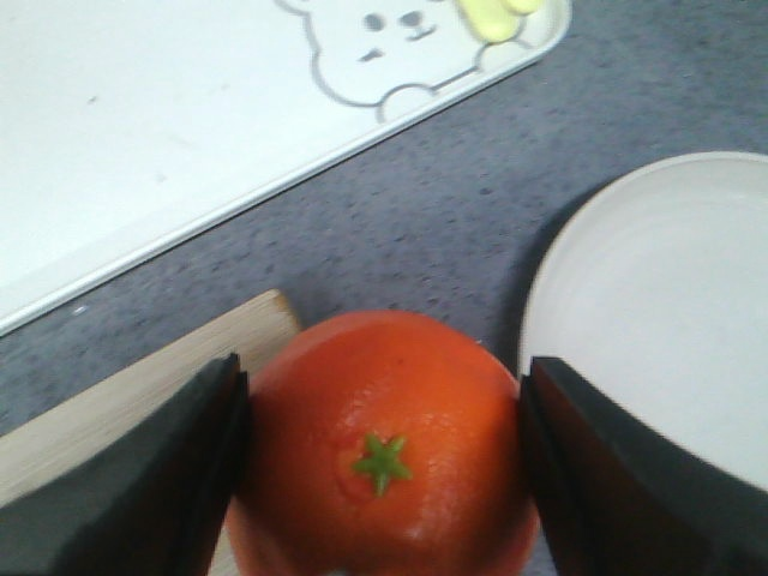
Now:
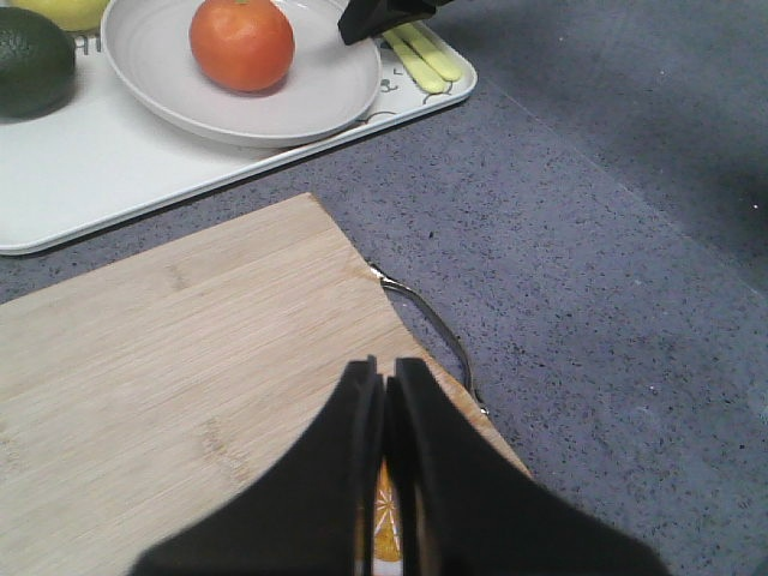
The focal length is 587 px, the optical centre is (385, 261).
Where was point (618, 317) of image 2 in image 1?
out of view
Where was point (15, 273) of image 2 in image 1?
out of view
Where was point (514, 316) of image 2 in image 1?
hidden
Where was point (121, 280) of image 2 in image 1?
out of view
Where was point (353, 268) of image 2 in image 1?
hidden
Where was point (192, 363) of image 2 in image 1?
out of view
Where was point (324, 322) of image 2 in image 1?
out of view
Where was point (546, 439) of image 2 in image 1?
out of view
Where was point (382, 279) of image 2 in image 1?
hidden
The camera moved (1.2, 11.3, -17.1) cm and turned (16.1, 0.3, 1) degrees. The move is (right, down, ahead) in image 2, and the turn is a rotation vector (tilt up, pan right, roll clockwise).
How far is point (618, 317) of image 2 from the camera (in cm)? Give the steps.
Match in image 1: out of view, so can't triangulate
Estimated depth ≈ 36.3 cm
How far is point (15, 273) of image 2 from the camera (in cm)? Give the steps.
Match in image 1: out of view, so can't triangulate
Estimated depth ≈ 33.8 cm
